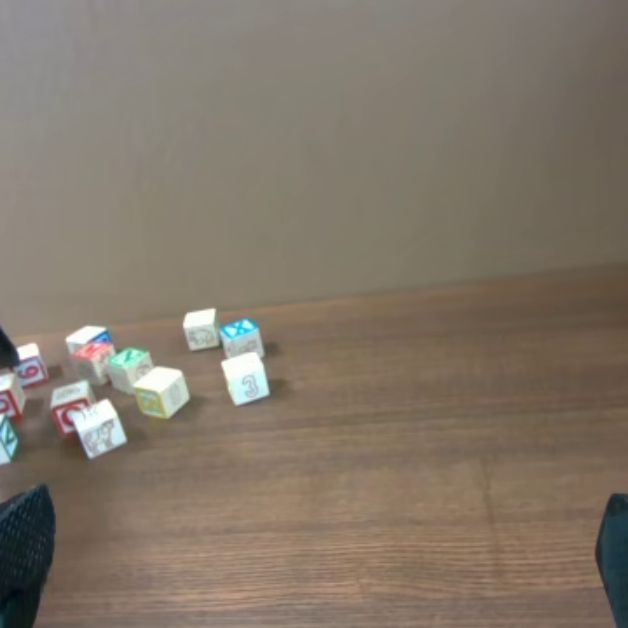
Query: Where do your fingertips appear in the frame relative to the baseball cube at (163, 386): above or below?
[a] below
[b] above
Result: a
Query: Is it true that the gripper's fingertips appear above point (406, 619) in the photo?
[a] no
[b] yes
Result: b
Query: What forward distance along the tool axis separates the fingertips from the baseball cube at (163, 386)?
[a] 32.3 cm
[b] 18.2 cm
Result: a
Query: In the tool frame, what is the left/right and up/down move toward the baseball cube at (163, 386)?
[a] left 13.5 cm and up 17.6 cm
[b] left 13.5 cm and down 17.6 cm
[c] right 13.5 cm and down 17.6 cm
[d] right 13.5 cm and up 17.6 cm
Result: b
